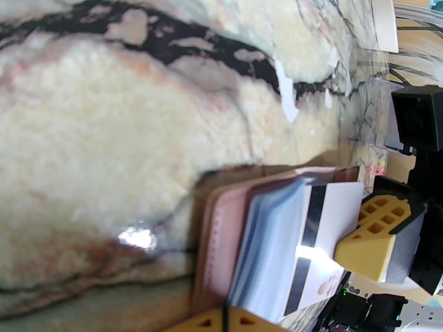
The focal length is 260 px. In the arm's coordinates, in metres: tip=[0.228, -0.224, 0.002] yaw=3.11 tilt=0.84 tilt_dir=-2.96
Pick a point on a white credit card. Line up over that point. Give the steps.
White credit card: pixel (335, 212)
Where the gripper would land: (210, 309)
Offset right in the image ≈ 0.081 m
Offset up in the image ≈ 0.021 m
Image right, in the arm's axes = (cos(yaw), sin(yaw)) = (cos(3.11), sin(3.11)) = (-1.000, 0.032)
Image up, in the arm's axes = (-sin(yaw), cos(yaw)) = (-0.032, -1.000)
Move = offset right × image right + offset up × image up = 0.081 × (-1.000, 0.032) + 0.021 × (-0.032, -1.000) = (-0.082, -0.018) m
Goal = tip + move = (0.228, -0.224) + (-0.082, -0.018) = (0.146, -0.242) m
Distance to move = √((-0.082)² + (-0.018)²) = 0.084 m
Lined up before the move (within 0.02 m)? 0.084 ≥ 0.02, so no
